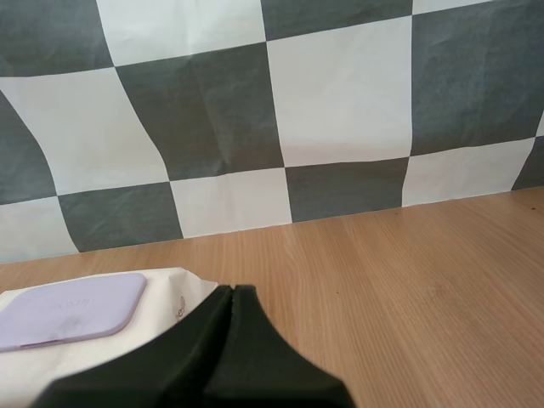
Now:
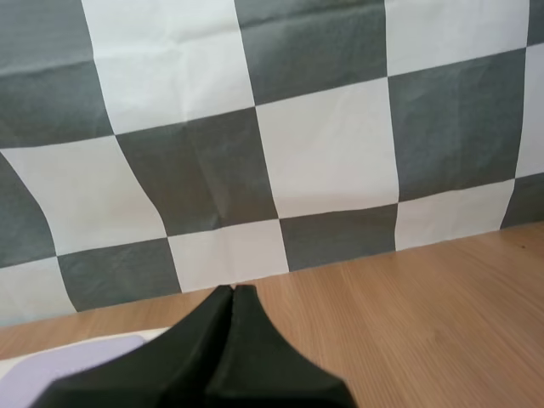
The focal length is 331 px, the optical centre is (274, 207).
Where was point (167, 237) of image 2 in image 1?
[170, 181]
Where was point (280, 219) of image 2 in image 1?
[286, 168]
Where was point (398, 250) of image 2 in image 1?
[404, 206]
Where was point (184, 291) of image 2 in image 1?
[185, 237]
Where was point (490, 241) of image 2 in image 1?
[500, 202]
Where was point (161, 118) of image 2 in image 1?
[164, 50]
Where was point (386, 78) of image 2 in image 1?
[410, 17]
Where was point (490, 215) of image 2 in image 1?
[503, 175]
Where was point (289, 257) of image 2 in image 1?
[293, 208]
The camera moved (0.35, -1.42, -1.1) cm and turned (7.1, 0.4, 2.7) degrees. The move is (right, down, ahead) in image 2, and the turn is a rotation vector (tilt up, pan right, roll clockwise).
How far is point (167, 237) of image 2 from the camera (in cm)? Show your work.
Same point in image 1: (170, 181)
Lens distortion: small
Without the rotation = (170, 181) rotated by (-7.1, -0.4, -2.7) degrees = (167, 227)
Disparity in y = 227 - 237 = -10 px
Pixels from centre = 227 - 207 = 20 px
Depth = (focal length * move down - pixels from centre * move ahead) / disparity = (331 * (-1.42) - 20 * (-1.1)) / (-10) = (-470.02 - (-22)) / (-10) = -448.02 / (-10) = 44.8 cm
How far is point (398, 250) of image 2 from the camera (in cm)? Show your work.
Same point in image 1: (404, 206)
Lens distortion: small
Without the rotation = (404, 206) rotated by (-7.1, -0.4, -2.7) degrees = (403, 241)
Disparity in y = 241 - 250 = -9 px, too small to triangulate
Estimated depth: about 47.3 cm
